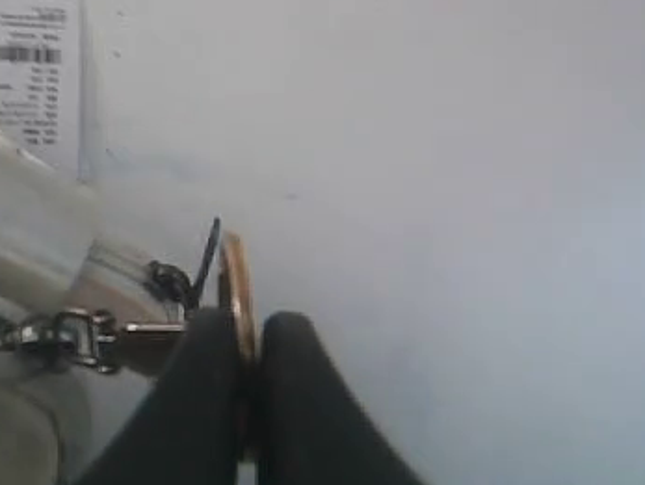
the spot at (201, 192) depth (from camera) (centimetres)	42
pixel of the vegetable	not found
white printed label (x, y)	(34, 75)
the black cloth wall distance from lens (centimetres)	black cloth wall not visible
